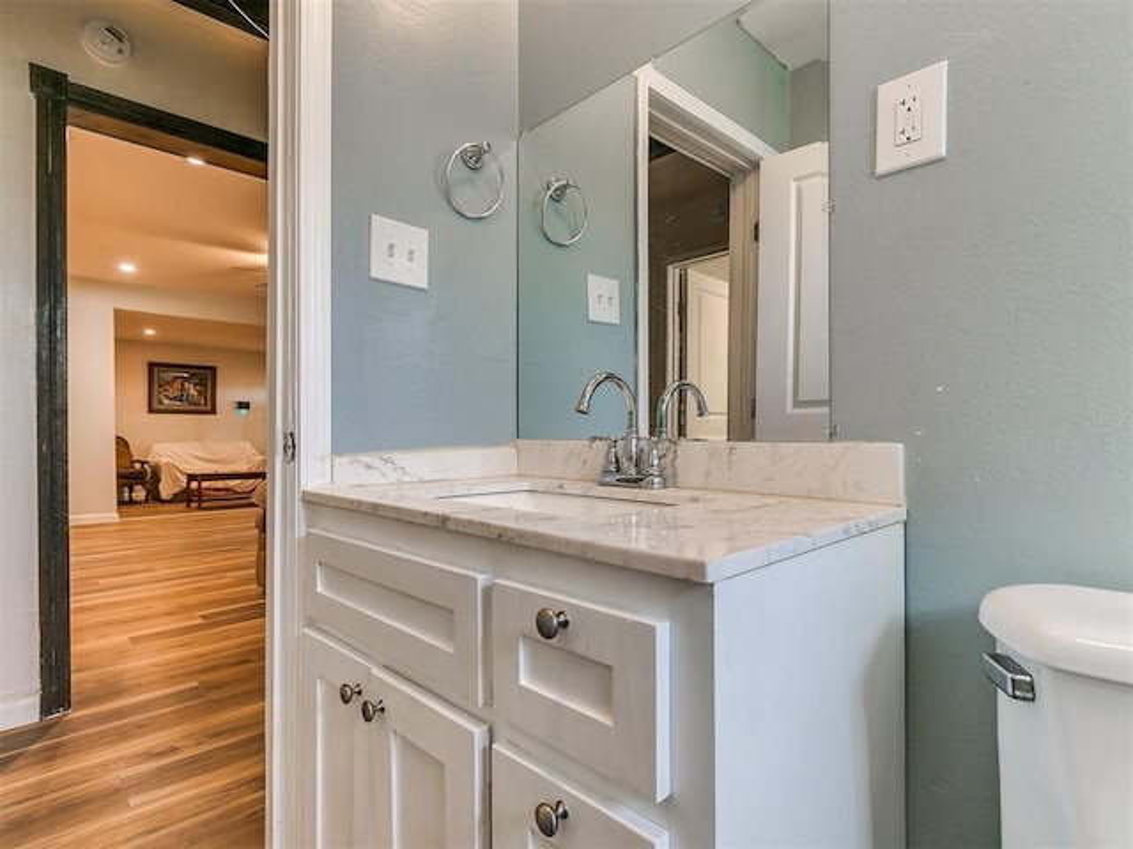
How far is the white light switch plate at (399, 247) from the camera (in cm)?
123.9
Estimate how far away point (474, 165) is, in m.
1.392
